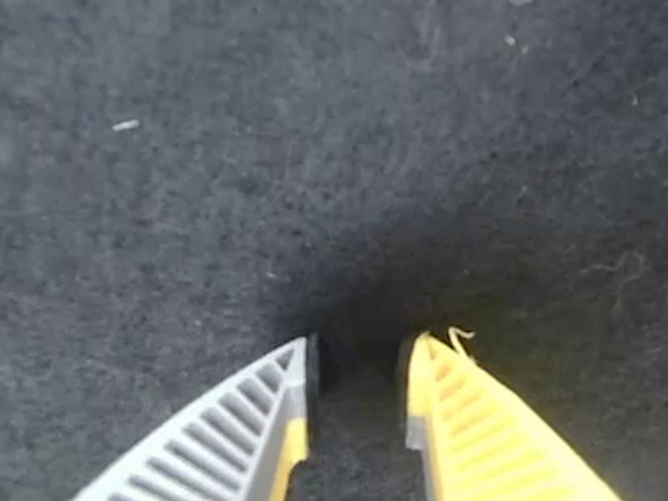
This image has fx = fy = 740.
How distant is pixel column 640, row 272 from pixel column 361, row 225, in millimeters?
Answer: 43
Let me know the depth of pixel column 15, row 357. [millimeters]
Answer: 121
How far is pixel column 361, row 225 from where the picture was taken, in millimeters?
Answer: 110
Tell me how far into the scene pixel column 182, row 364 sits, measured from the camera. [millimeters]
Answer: 121
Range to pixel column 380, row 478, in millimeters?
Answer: 132
